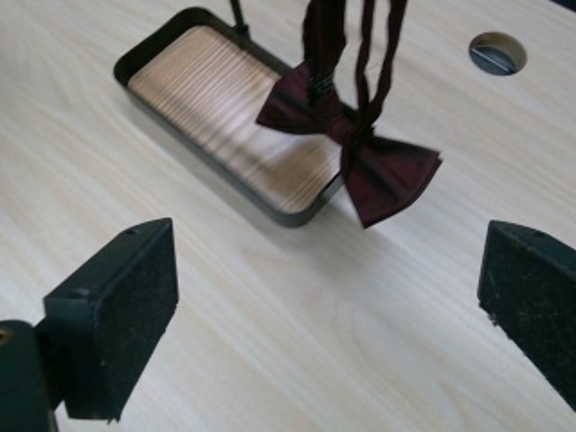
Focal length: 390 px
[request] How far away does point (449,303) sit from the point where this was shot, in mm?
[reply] 265
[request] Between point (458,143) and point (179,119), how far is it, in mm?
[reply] 225
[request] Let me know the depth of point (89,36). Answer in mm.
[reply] 369
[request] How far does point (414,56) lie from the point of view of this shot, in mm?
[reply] 343
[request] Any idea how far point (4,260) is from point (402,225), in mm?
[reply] 297
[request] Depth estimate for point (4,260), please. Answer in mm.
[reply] 293
